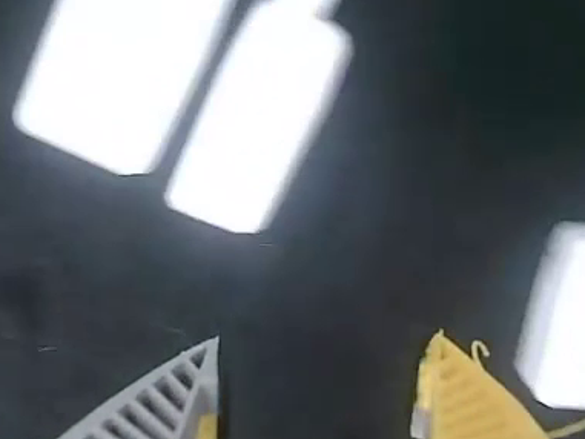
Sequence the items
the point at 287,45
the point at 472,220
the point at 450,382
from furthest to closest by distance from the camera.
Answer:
the point at 472,220
the point at 287,45
the point at 450,382

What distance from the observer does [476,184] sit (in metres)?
0.18

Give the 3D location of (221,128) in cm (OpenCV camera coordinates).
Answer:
(-1.5, -1.9, 15.0)

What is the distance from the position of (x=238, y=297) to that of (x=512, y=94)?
90 millimetres

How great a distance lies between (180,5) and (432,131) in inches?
2.76

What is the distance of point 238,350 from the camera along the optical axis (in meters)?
0.20

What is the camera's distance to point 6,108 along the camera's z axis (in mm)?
175

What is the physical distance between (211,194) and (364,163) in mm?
46

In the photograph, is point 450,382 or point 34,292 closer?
point 450,382

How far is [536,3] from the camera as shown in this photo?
16.7 cm

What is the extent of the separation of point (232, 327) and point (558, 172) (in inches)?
3.85

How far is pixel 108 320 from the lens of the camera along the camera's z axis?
0.651ft

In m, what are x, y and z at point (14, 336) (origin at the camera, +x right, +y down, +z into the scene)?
(-0.080, 0.034, 0.200)

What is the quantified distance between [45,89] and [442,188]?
10.0 centimetres

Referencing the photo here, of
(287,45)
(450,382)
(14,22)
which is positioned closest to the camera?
(450,382)

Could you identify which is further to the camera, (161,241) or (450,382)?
(161,241)

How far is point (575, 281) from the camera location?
0.18 metres

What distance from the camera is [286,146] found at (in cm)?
15.0

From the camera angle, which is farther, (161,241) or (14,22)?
(161,241)

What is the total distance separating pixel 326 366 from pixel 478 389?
0.09 m

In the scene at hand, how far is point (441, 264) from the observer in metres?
0.19

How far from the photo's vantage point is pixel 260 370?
0.20 metres

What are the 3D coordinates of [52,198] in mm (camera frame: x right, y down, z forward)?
(-63, -5, 184)
